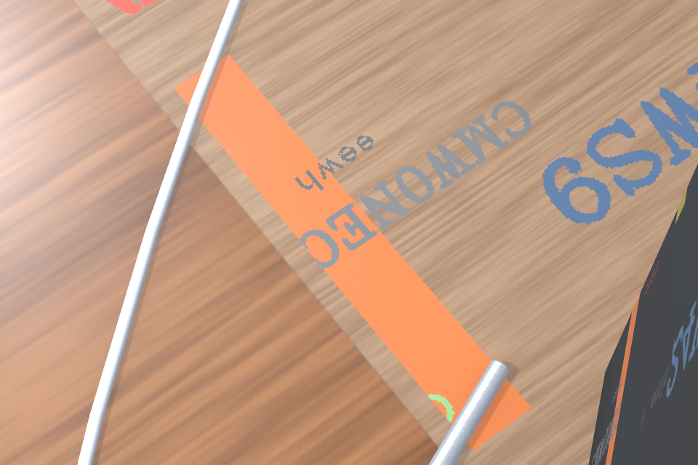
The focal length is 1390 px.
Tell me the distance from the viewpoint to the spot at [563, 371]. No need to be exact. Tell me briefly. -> It's about 364 millimetres away.
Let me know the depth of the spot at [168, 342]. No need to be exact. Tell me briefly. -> Somewhere near 368 millimetres.
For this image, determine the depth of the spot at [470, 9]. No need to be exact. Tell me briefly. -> About 417 millimetres from the camera.
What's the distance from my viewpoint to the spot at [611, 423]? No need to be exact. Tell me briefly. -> The spot at [611, 423] sits about 319 millimetres away.
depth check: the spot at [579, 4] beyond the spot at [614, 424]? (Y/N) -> Y
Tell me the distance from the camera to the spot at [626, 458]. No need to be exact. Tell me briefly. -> 274 millimetres.
